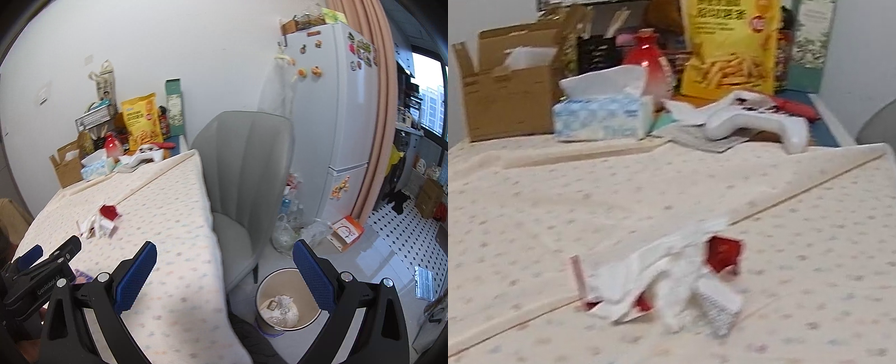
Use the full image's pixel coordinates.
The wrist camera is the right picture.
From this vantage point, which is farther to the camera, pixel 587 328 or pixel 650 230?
pixel 650 230

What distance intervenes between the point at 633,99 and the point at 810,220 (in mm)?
320

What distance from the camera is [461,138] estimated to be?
1.201 meters

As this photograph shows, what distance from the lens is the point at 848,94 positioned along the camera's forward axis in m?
1.025

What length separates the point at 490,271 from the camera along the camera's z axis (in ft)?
1.159

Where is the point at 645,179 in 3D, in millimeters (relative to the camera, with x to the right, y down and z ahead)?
(-33, -4, 508)

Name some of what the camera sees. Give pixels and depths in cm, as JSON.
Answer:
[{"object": "cardboard box", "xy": [505, 87], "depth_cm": 63.5}]

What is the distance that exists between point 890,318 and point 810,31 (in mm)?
790

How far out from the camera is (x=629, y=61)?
738 millimetres

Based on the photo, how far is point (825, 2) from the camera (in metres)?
0.878

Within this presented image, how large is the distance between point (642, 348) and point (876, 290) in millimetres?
205

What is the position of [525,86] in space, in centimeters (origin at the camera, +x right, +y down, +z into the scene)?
(-23.6, -15.8, 63.7)

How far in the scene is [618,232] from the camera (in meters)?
0.401

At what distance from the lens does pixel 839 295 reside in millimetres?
317

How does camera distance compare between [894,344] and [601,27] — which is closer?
[894,344]

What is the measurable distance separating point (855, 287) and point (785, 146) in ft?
0.980

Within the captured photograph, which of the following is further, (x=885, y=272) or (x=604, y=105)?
(x=604, y=105)

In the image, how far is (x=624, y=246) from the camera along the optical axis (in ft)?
1.227
